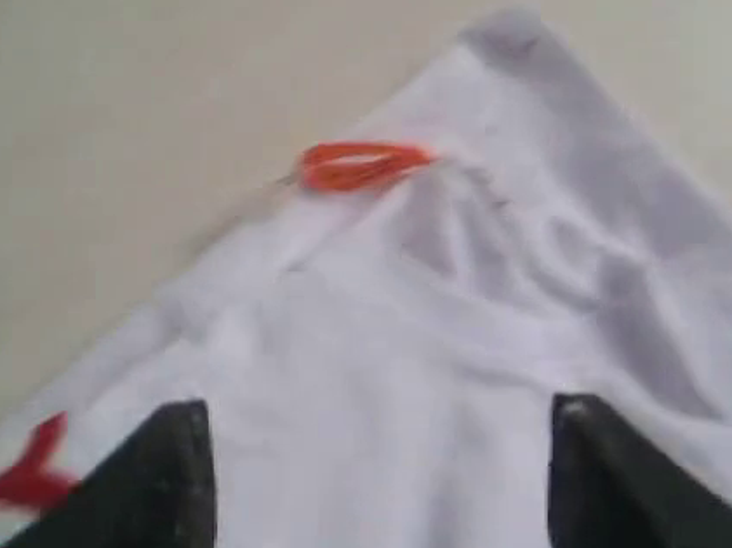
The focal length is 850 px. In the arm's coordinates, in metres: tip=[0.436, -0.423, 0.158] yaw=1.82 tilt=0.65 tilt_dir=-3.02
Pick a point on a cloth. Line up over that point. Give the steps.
Cloth: pixel (379, 345)
Spot straight below the gripper: (327, 471)
Offset right in the picture: about 0.018 m
Offset up in the picture: about 0.042 m
Picture right, in the arm's axes = (cos(yaw), sin(yaw)) = (cos(1.82), sin(1.82)) = (-0.247, 0.969)
Picture up, in the arm's axes = (-sin(yaw), cos(yaw)) = (-0.969, -0.247)
Move = offset right * picture right + offset up * picture up = 0.018 * (-0.247, 0.969) + 0.042 * (-0.969, -0.247) = (-0.045, 0.007) m
Target = tip + move = (0.436, -0.423) + (-0.045, 0.007) = (0.391, -0.416) m
Distance to move = sqrt((-0.045)^2 + 0.007^2) = 0.046 m
Already lined up (within 0.02 m)? 0.046 >= 0.02, so no
